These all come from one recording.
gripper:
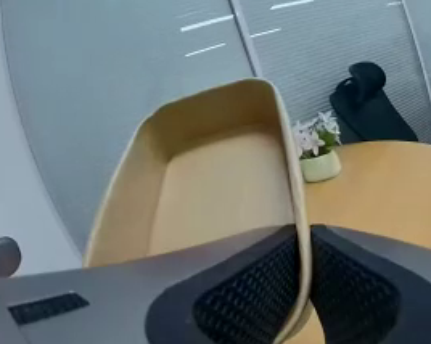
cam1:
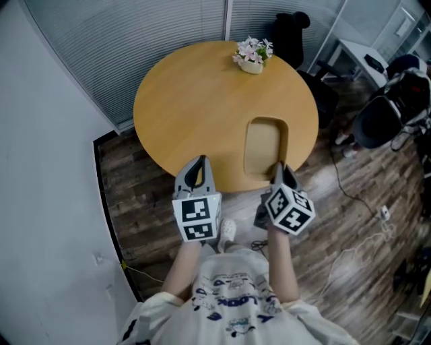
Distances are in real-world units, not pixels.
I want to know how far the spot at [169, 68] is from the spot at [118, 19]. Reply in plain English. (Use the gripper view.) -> Straight line: 310 millimetres.
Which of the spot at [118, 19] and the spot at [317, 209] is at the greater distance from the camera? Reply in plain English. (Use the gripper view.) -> The farther one is the spot at [118, 19].
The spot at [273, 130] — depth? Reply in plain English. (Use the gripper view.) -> Depth: 166 millimetres.
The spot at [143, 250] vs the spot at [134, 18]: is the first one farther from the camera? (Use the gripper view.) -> No.
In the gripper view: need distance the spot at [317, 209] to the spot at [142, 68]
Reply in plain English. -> Somewhere around 870 millimetres.
